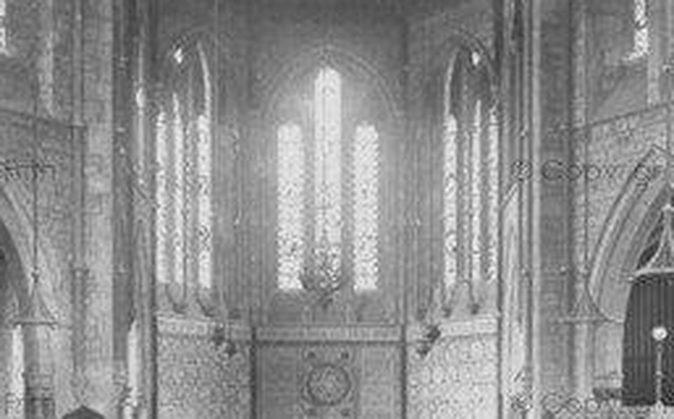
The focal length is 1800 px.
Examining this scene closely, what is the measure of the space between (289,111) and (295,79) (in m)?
0.76

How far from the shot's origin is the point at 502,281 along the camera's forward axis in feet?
121

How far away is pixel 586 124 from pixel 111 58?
27.5 feet

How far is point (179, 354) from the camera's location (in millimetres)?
38438

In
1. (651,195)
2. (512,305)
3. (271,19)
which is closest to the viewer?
(651,195)

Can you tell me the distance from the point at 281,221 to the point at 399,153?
128 inches

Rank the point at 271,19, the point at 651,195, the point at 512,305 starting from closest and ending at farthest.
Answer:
the point at 651,195
the point at 512,305
the point at 271,19

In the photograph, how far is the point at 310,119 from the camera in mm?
42679

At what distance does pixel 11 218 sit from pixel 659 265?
1336 cm

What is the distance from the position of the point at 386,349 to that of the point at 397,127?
5.21 m

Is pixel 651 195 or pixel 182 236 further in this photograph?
pixel 182 236

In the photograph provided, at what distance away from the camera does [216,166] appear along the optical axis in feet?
135

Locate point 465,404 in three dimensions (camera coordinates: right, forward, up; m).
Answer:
(2.79, 39.31, -4.25)

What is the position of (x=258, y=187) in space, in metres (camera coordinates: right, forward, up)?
(-1.85, 42.27, 0.52)

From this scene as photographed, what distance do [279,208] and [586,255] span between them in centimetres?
1326

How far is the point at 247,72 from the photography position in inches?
1652

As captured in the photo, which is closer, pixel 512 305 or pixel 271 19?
pixel 512 305

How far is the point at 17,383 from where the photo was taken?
35.1m

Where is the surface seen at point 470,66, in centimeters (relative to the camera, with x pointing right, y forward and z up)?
(300, 4039, 321)

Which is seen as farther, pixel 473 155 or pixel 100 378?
pixel 473 155

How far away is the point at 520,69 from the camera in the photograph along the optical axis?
111 feet

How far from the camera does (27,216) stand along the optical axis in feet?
97.6

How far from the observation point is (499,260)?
37082 millimetres
